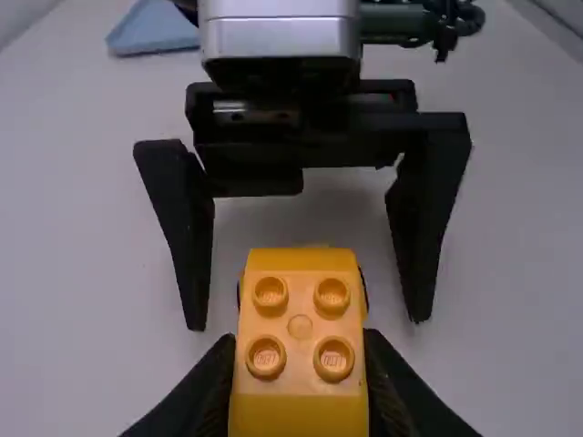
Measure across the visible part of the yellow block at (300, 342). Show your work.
Real size ≈ 3.1 cm
Edges: (237, 342), (363, 342)
Size in the image = 363 - 237 = 126 px
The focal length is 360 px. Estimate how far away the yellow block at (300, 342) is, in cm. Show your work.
Distance from the camera = focal length × real size / size in the image = 360 × 3.1 / 126 = 8.9 cm
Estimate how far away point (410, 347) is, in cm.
16.9
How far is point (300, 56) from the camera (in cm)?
8.4
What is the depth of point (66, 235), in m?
0.236
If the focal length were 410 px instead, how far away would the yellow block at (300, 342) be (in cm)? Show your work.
Distance from the camera = focal length × real size / size in the image = 410 × 3.1 / 126 = 10.1 cm
